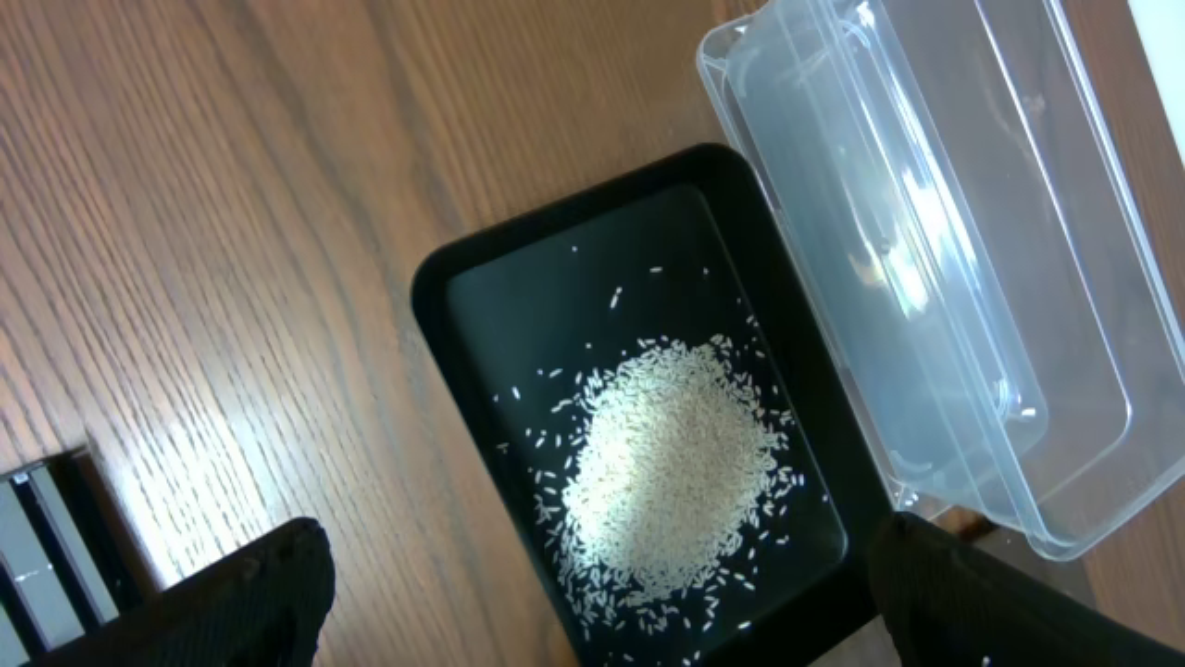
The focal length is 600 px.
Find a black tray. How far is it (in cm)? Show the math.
Location: (463, 295)
Edge pixels: (507, 506), (832, 368)
Apparent size = √((832 - 507)² + (506 - 368)²) = 353 px
Actual size ≈ 19.0 cm
Depth = focal length × actual size / apparent size = 600 × 19.0 / 353 = 32.3 cm
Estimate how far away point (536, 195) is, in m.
0.316
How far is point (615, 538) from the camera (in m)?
0.322
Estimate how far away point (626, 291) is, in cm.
32.8
